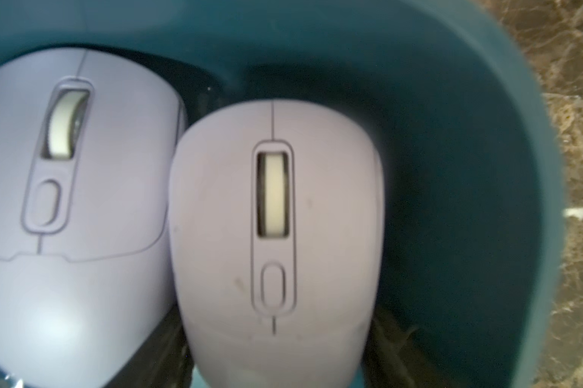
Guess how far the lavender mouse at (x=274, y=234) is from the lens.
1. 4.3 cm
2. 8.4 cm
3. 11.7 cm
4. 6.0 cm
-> 4.
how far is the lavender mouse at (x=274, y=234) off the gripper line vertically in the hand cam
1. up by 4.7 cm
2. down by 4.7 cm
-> 1.
